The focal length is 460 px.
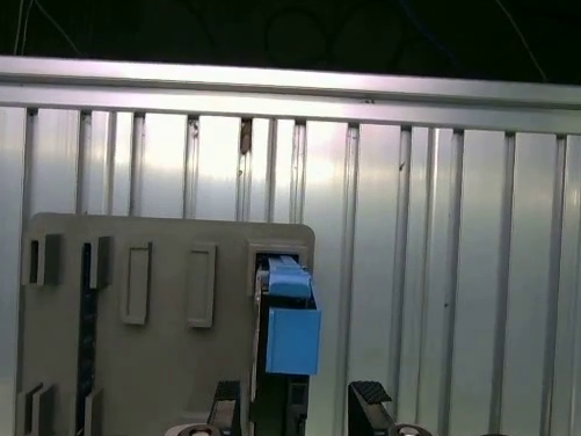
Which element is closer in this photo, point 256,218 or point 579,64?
point 256,218

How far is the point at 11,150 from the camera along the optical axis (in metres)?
0.33

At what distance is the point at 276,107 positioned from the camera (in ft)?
1.13

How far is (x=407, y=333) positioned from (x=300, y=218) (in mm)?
119

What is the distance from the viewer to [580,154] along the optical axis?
36.0 centimetres

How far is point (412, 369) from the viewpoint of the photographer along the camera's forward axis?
351mm

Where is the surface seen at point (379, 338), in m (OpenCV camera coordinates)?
(0.067, 0.091, 0.349)

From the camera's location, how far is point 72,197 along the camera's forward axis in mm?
333

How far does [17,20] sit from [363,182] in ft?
3.87

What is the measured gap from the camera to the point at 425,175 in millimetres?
353

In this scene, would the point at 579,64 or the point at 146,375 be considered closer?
the point at 146,375

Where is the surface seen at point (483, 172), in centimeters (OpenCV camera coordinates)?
(14.5, -3.5, 35.5)

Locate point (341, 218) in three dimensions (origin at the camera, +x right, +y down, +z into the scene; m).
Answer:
(0.038, 0.000, 0.348)

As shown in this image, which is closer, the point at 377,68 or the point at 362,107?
the point at 362,107

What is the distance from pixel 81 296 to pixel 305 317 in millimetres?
187

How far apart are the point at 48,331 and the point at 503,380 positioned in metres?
0.34

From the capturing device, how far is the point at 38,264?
30.1 cm

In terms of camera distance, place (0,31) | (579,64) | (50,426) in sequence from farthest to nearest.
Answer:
(579,64) → (0,31) → (50,426)

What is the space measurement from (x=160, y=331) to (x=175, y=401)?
0.174 ft

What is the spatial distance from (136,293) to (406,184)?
0.704 feet

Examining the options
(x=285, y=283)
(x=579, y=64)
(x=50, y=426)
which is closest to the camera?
(x=285, y=283)

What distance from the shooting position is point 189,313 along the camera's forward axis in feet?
1.06

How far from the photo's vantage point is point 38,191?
0.33 m
